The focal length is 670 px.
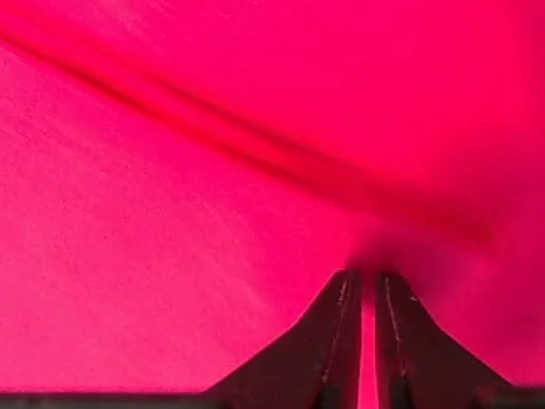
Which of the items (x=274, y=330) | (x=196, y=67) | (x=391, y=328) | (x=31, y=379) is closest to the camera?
(x=391, y=328)

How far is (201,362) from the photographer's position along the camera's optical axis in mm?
181

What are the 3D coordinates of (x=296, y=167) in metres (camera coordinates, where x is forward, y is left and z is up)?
(0.140, -0.005, 0.008)

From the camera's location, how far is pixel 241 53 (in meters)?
0.129

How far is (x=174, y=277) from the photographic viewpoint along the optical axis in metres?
0.166

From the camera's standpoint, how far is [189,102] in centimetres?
13.7

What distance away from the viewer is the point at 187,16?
127 mm

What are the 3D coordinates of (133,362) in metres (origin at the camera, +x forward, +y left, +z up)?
(0.186, 0.037, -0.042)

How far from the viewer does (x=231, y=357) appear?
17.7 cm

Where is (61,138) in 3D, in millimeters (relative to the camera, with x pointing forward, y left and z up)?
(149, 44, 14)

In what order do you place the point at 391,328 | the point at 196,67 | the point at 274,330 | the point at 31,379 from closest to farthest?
the point at 391,328 < the point at 196,67 < the point at 274,330 < the point at 31,379

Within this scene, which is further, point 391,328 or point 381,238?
point 381,238

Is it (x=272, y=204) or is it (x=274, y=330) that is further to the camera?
(x=274, y=330)

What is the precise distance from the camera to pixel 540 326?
15.3 centimetres

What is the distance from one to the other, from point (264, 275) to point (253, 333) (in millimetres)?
19

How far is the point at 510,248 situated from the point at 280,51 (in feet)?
0.213

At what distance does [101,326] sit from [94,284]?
14 millimetres

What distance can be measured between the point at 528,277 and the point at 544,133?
0.038 m

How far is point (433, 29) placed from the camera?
117mm

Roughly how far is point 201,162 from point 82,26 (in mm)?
35

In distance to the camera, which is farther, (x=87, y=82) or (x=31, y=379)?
(x=31, y=379)

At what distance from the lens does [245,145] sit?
14.0cm
